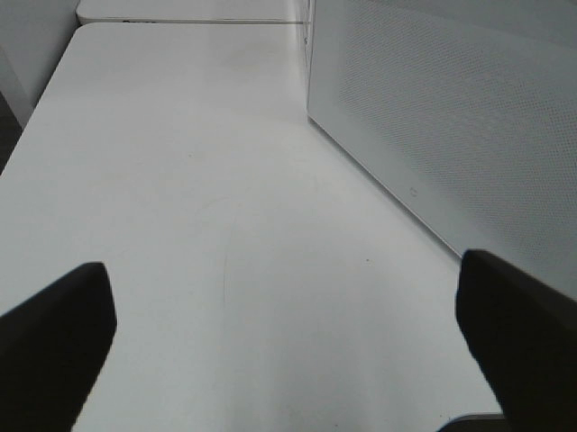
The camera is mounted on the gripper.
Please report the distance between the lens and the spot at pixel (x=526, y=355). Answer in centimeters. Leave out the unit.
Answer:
9.5
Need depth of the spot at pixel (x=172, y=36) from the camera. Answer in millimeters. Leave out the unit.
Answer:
678
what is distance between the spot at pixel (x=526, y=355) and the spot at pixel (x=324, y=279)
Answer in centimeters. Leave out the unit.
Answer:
31.7
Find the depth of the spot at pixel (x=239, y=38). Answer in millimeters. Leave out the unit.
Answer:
678
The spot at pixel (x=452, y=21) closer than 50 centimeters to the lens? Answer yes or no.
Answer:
yes
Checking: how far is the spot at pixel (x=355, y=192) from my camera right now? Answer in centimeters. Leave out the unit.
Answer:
47.9
